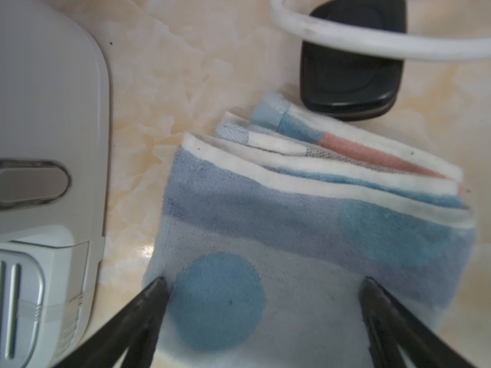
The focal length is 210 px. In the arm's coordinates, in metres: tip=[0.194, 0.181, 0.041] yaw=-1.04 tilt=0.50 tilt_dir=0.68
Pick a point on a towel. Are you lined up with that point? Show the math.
Towel: at (279, 225)
Going straight down, the gripper lands at: (268, 265)
Offset right in the image ~ 0.007 m
Offset up in the image ~ 0.028 m
Image right, in the arm's axes = (cos(yaw), sin(yaw)) = (cos(-1.04), sin(-1.04)) = (0.506, -0.862)
Image up, in the arm's axes = (-sin(yaw), cos(yaw)) = (0.862, 0.506)
Move = offset right * image right + offset up * image up = 0.007 * (0.506, -0.862) + 0.028 * (0.862, 0.506) = (0.028, 0.008) m
New position = tip + move = (0.194, 0.181) + (0.028, 0.008) = (0.222, 0.189) m
Distance to move = sqrt(0.028**2 + 0.008**2) = 0.029 m
Lined up (within 0.02 m)? 0.029 >= 0.02, so no
